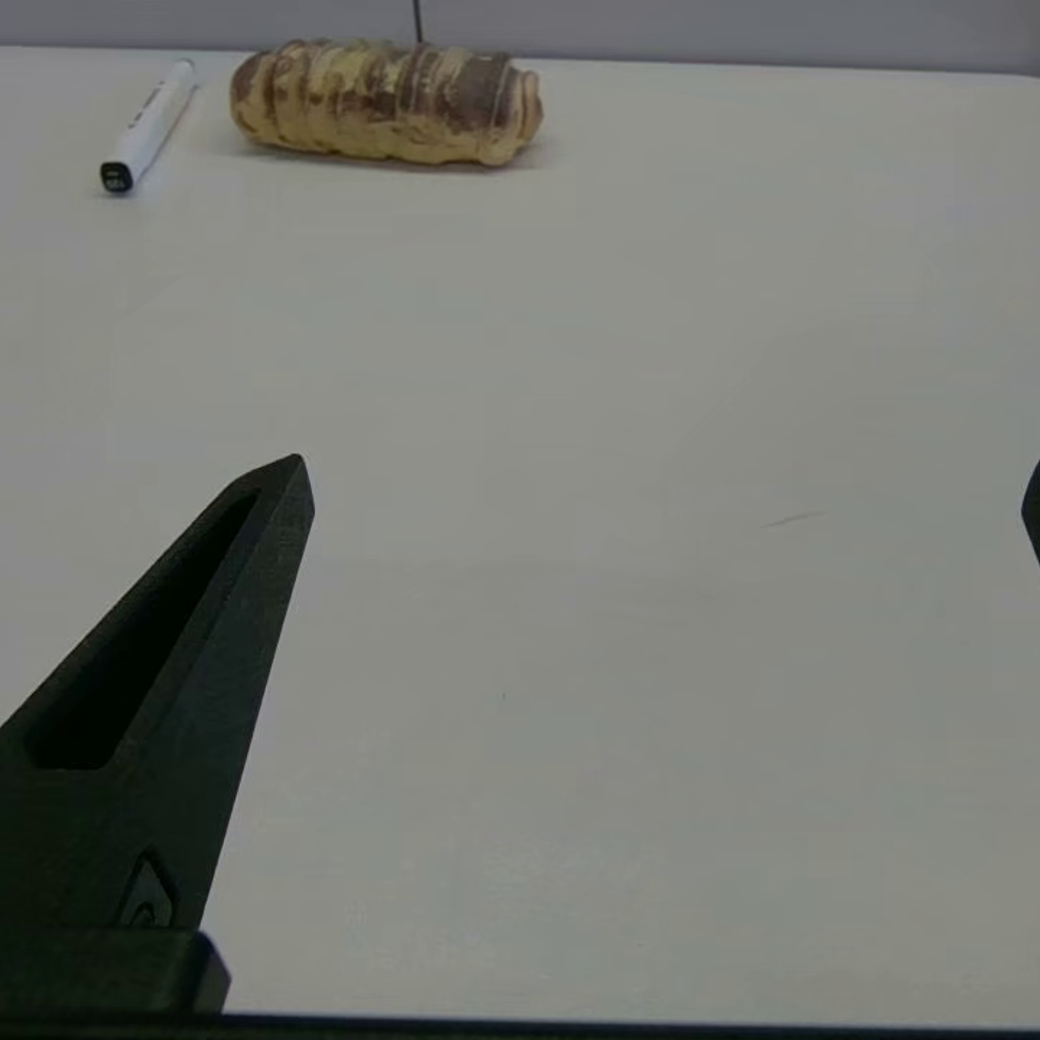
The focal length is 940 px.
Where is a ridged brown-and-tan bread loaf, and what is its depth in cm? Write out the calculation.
Pixel: (361, 98)
Opposite edges: (232, 92), (541, 111)
Apparent size = √((541 - 232)² + (111 - 92)²) = 310 px
Actual size ≈ 15.4 cm
Depth = focal length × actual size / apparent size = 940 × 15.4 / 310 = 46.7 cm
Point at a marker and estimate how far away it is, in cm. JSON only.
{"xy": [143, 135], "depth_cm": 47.0}
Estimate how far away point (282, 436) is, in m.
0.313
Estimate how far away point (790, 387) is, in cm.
33.6
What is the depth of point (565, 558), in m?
0.273
